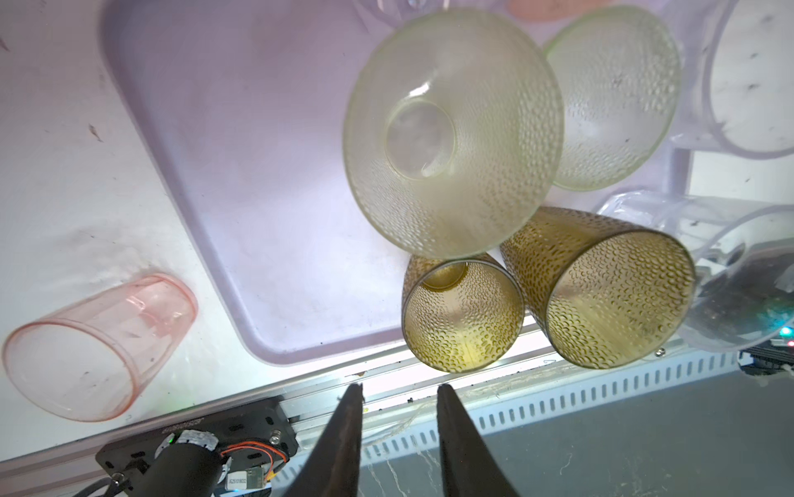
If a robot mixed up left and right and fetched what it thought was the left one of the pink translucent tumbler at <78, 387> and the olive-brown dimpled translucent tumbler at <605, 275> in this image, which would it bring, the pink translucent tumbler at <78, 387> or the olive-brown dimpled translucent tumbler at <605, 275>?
the olive-brown dimpled translucent tumbler
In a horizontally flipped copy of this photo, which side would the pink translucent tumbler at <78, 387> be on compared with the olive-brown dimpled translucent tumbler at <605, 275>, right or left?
right
